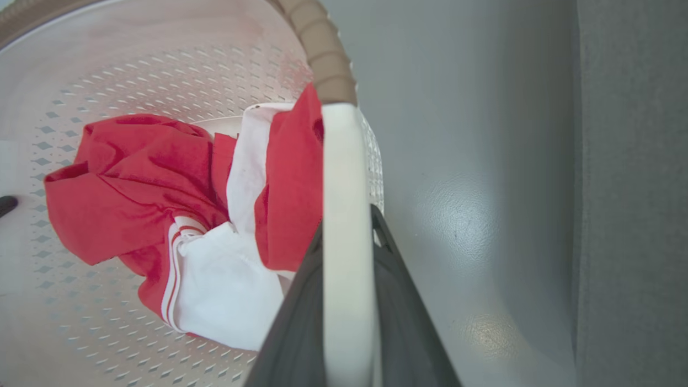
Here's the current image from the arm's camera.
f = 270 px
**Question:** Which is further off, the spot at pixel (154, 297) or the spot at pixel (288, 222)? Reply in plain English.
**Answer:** In terms of distance to the camera, between the spot at pixel (154, 297) and the spot at pixel (288, 222) the larger belongs to the spot at pixel (154, 297).

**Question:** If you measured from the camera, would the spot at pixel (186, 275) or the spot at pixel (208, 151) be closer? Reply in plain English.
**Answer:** Between the spot at pixel (186, 275) and the spot at pixel (208, 151), the one that comes first in depth is the spot at pixel (186, 275).

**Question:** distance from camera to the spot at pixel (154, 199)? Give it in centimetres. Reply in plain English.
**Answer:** Relative to the camera, the spot at pixel (154, 199) sits at a depth of 16.4 cm.

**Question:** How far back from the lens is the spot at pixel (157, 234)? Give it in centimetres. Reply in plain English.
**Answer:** The distance between the lens and the spot at pixel (157, 234) is 17.0 cm.

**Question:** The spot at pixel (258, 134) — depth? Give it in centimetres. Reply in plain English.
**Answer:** In camera coordinates, the spot at pixel (258, 134) has a depth of 16.9 cm.

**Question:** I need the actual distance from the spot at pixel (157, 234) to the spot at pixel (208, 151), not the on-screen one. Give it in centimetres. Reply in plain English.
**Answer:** In the real scene, the spot at pixel (157, 234) and the spot at pixel (208, 151) are separated by 6.5 cm, point to point.

